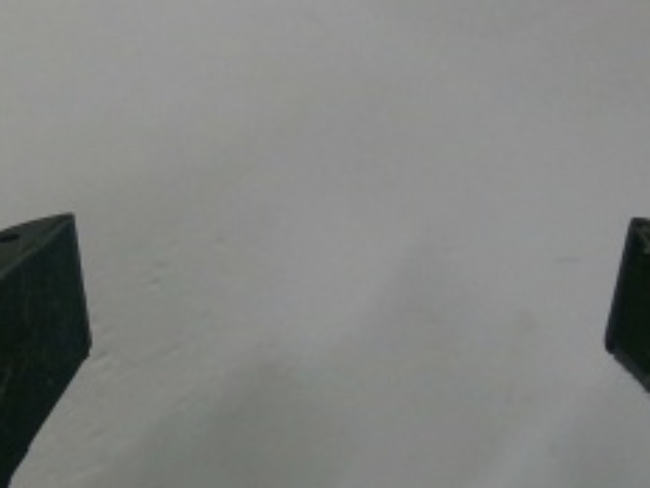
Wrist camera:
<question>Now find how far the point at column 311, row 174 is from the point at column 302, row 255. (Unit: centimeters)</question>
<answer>2.9 centimetres.</answer>
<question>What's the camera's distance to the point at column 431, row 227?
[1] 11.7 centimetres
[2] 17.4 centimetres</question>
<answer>2</answer>
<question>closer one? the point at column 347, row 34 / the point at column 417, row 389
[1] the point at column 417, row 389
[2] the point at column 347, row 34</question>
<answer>1</answer>
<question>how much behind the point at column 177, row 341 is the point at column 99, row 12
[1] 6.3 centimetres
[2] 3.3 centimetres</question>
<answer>1</answer>
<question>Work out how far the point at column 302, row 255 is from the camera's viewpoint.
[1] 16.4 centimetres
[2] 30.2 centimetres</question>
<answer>1</answer>
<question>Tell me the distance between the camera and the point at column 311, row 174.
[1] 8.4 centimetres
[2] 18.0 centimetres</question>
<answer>2</answer>
